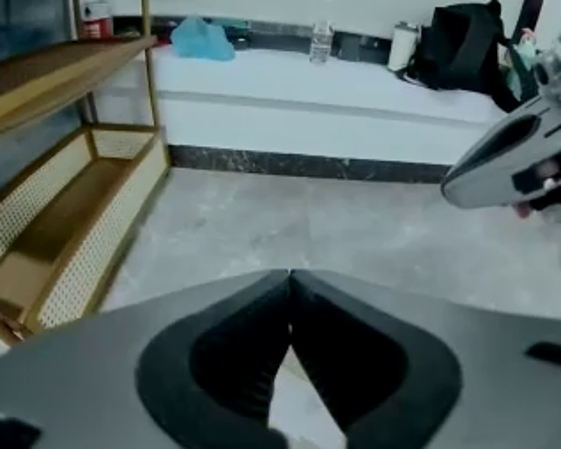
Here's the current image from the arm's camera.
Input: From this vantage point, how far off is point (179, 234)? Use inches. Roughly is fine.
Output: Maybe 29 in.
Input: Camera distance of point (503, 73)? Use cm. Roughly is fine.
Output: About 73 cm.
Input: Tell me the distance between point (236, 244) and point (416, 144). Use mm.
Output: It's about 716 mm.
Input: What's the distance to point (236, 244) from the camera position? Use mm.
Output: Looks like 739 mm.
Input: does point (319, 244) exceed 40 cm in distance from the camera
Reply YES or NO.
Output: YES
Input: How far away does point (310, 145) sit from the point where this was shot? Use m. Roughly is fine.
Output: I'd say 0.88 m.
